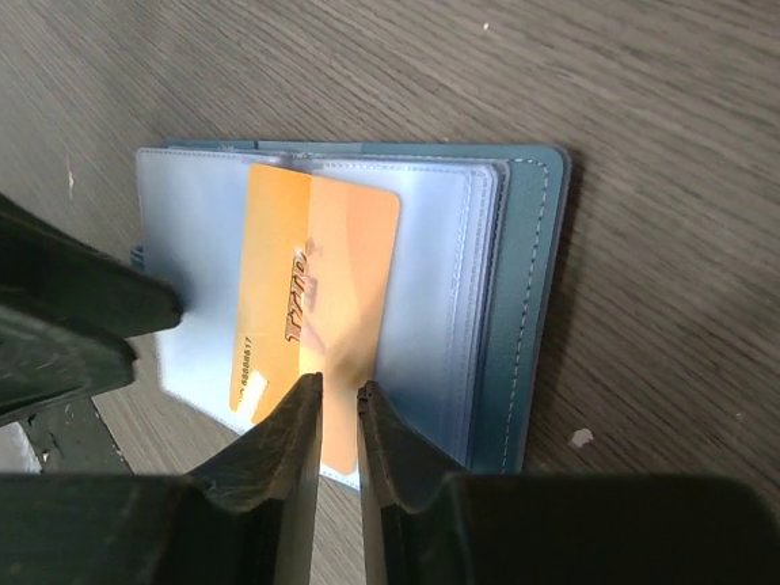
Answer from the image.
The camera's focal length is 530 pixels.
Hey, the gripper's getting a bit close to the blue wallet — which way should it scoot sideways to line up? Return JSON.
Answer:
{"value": "right"}
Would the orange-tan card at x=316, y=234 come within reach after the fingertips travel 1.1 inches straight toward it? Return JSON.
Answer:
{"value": false}
